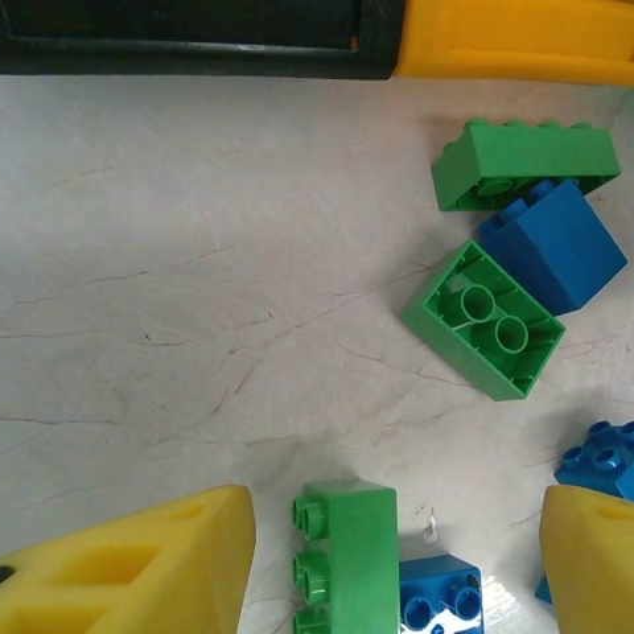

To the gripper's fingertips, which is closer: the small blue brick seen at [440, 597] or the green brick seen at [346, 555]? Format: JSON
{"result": "green brick"}
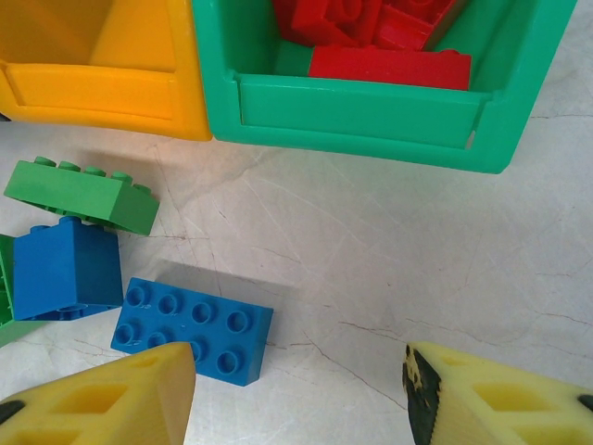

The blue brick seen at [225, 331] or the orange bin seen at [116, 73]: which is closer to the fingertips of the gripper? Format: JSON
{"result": "blue brick"}
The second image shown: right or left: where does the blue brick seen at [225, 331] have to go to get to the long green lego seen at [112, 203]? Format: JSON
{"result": "left"}
